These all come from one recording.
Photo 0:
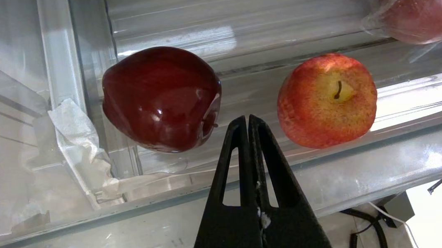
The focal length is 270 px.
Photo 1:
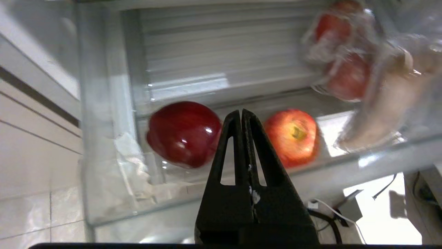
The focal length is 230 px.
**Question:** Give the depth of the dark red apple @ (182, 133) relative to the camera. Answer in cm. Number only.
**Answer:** 24.4

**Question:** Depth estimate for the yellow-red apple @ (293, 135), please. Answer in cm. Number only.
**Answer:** 25.9

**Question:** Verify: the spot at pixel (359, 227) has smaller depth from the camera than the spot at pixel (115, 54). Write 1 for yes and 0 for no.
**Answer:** 0

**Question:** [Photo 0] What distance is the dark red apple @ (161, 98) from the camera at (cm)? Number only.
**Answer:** 18.0

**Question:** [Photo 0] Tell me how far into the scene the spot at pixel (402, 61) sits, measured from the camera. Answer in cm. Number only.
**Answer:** 29.5

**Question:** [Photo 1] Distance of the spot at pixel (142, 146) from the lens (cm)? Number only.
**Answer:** 27.1

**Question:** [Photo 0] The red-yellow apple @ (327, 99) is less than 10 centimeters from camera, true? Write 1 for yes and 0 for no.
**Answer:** 0

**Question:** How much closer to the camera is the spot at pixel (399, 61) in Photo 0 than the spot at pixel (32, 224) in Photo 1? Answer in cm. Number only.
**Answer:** 66.6

